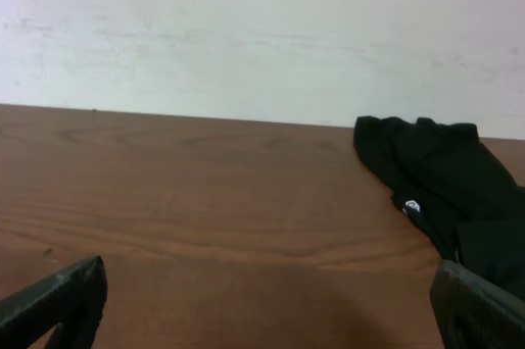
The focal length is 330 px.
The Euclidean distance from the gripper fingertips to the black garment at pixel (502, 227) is 35.3 centimeters.
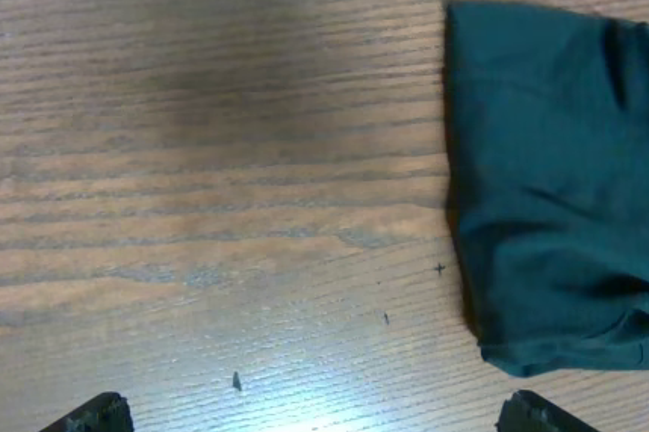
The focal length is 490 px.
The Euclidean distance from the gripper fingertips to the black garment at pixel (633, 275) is 22.7 centimeters.
